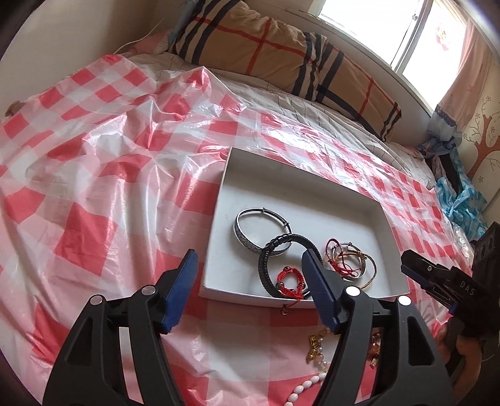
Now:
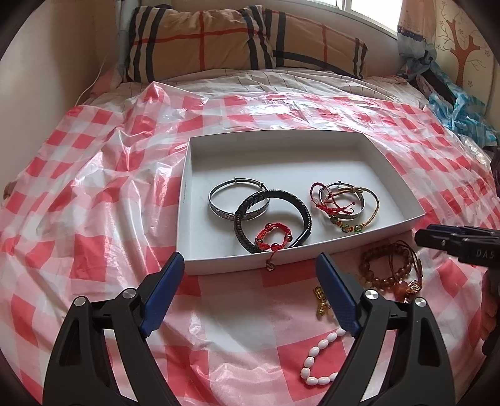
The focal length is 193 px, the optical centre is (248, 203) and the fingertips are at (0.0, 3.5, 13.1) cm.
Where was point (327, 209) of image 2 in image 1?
[337, 267]
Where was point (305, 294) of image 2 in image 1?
[302, 339]
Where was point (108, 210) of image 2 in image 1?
[120, 189]
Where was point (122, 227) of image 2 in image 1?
[131, 216]
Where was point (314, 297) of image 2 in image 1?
[308, 343]
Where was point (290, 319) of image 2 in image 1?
[286, 359]
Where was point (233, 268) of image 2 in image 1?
[245, 302]
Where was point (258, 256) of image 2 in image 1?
[279, 300]
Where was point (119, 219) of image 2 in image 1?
[130, 205]
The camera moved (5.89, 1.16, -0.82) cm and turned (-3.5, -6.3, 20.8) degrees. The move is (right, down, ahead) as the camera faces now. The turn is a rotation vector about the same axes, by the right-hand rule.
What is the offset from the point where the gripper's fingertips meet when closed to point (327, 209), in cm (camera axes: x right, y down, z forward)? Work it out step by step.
In image 1: (337, 267)
Lens distortion: too large to triangulate
Depth by eye ~ 19.8 cm
Right of the camera ~ 8.6 cm
Down from the camera ~ 0.6 cm
Offset = (right, down, depth) - fingertips = (8.6, 0.6, 19.8) - (0.0, 3.5, 13.1) = (8.6, -2.9, 6.7) cm
Between the fingers? no
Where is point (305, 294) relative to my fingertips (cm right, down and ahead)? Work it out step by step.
In image 1: (302, 339)
Lens distortion: too large to triangulate
Depth by eye ~ 15.4 cm
Right of the camera ~ 5.1 cm
Down from the camera ~ 8.2 cm
Offset = (right, down, depth) - fingertips = (5.1, 8.2, 15.4) - (0.0, 3.5, 13.1) = (5.1, 4.7, 2.3) cm
Between the fingers? no
